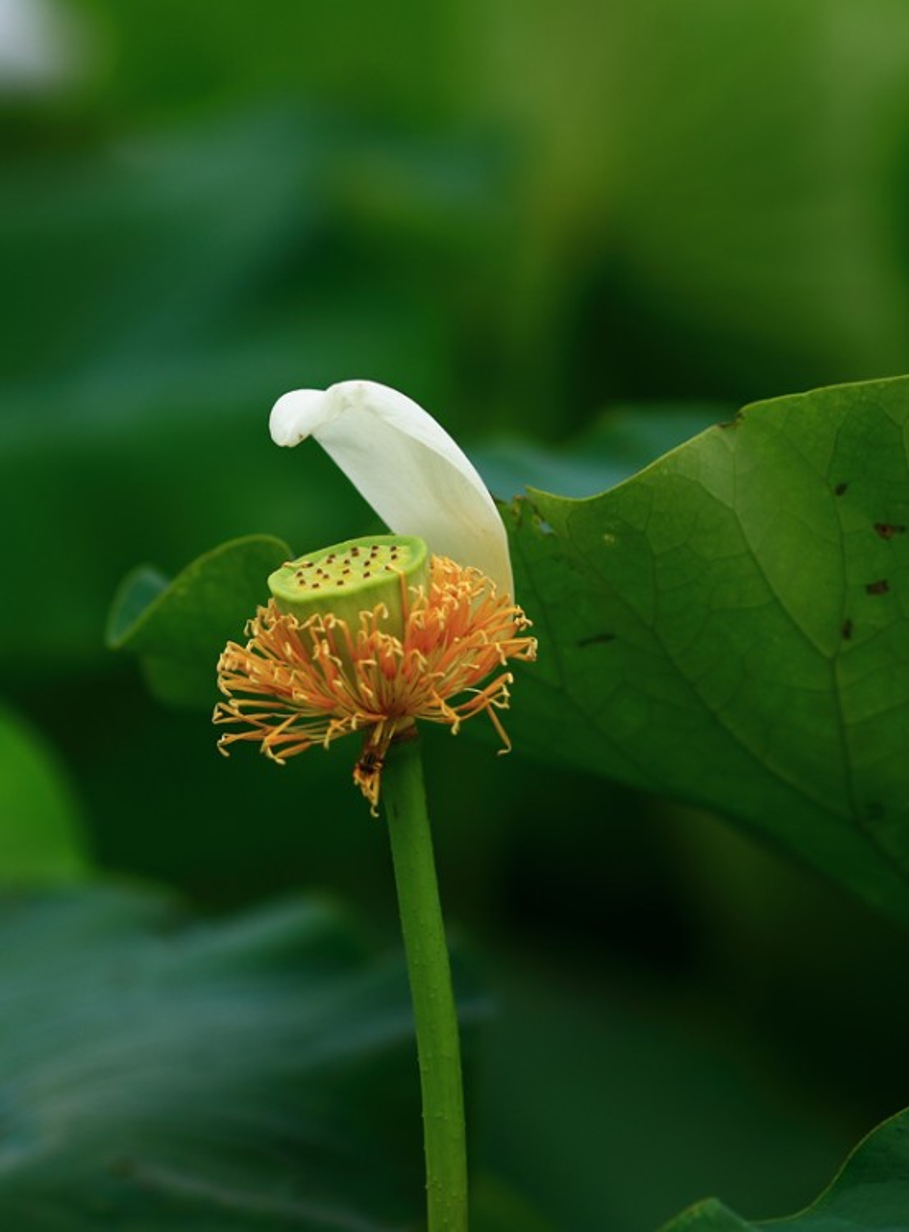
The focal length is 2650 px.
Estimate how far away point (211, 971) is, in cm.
97.2
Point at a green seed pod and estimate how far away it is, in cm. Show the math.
Position in the image: (354, 580)
Edge pixels: (272, 593), (428, 567)
Span in the image = √((428 - 272)² + (593 - 567)²) = 158 px
Actual span ≈ 3.7 cm
Distance from the camera = focal length × actual span / span in the image = 2650 × 3.7 / 158 = 62.1 cm
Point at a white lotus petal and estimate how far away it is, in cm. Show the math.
Position in the image: (401, 468)
Edge pixels: (296, 390), (510, 559)
Span in the image = √((510 - 296)² + (559 - 390)²) = 273 px
Actual span ≈ 6.7 cm
Distance from the camera = focal length × actual span / span in the image = 2650 × 6.7 / 273 = 65.0 cm
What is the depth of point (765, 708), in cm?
74.0
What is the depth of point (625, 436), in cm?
94.0
